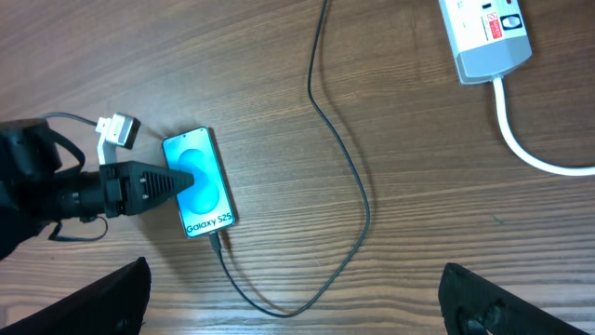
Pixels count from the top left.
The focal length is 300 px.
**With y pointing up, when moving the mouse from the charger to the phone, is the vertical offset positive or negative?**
negative

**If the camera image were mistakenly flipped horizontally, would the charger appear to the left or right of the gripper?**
left

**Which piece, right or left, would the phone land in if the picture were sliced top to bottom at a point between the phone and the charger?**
left

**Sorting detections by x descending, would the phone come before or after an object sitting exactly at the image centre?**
after

